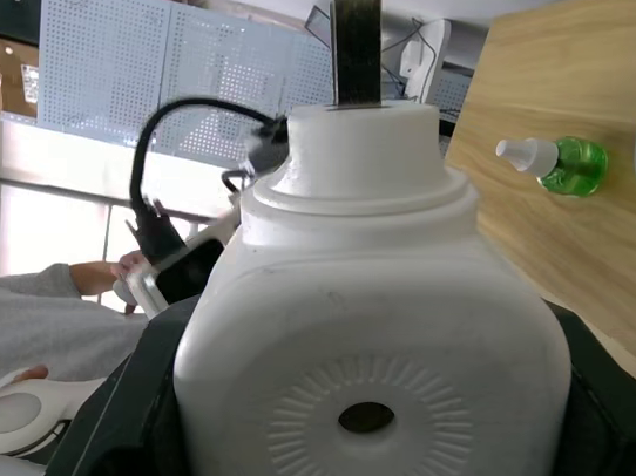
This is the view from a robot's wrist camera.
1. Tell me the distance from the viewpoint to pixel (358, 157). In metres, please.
0.06
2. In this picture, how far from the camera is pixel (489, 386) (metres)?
0.06
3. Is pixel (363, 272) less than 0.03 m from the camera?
No.
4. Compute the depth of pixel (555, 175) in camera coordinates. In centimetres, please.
36
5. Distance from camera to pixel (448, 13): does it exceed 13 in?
Yes.
